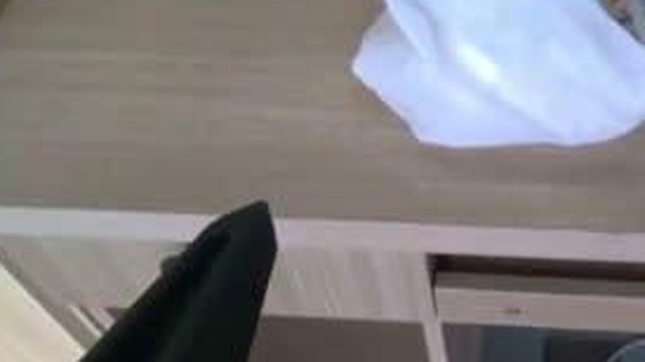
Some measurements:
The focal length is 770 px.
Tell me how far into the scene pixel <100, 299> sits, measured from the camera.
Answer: 59.8 cm
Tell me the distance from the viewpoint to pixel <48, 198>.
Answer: 49.3 cm
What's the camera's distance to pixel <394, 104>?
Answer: 45.9 cm
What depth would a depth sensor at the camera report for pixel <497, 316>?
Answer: 53.5 cm
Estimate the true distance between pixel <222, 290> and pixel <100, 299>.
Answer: 51.3 cm
